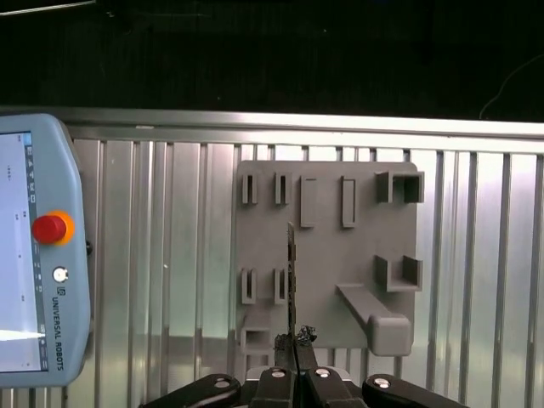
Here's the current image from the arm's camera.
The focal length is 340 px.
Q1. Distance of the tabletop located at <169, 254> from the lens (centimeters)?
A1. 39.5

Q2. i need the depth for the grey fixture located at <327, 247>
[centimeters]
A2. 38.8

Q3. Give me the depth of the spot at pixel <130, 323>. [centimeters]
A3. 39.8

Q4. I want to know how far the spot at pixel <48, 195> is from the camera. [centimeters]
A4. 35.2

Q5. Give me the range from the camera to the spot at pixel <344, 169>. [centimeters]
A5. 38.6

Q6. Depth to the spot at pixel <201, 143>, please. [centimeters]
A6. 39.4

